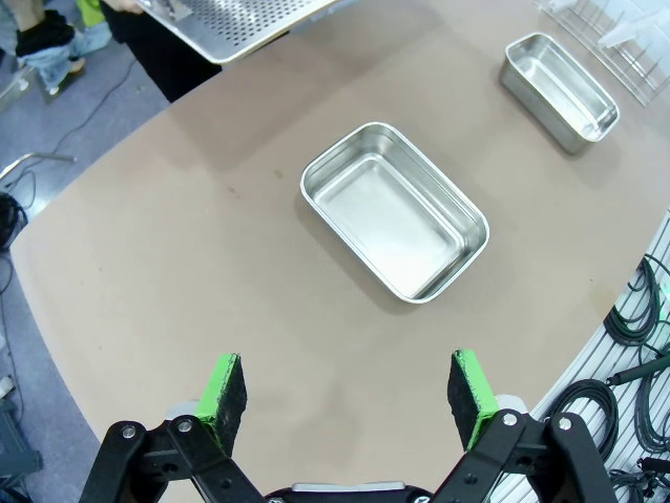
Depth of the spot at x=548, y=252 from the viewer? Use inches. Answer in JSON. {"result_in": 16.6}
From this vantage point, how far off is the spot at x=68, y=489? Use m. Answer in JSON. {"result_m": 1.025}
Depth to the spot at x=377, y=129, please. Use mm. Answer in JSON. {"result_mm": 405}
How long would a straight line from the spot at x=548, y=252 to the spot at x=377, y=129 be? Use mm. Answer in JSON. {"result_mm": 258}
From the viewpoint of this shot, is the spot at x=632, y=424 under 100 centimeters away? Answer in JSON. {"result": true}
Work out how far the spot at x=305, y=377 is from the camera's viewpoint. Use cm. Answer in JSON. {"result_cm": 38.1}
